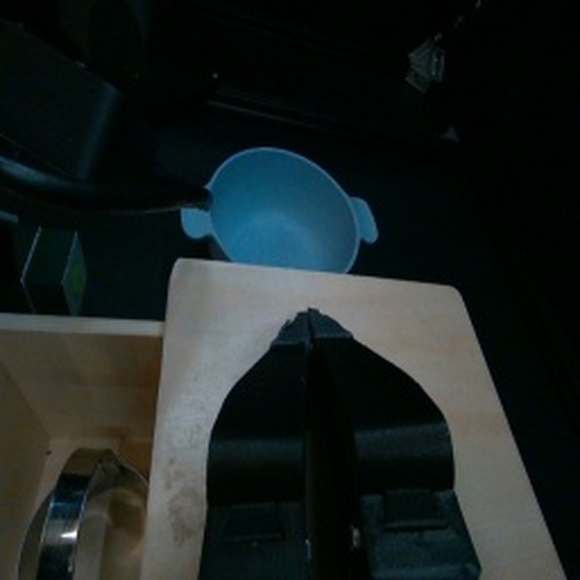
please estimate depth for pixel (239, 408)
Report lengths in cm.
approx. 8.1 centimetres

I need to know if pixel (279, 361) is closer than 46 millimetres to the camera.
nope

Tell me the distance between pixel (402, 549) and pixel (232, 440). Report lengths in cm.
approx. 3.6 centimetres

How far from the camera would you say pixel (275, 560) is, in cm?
approx. 6.5 centimetres

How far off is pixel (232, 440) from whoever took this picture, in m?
approx. 0.073 metres

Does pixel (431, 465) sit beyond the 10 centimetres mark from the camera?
nope

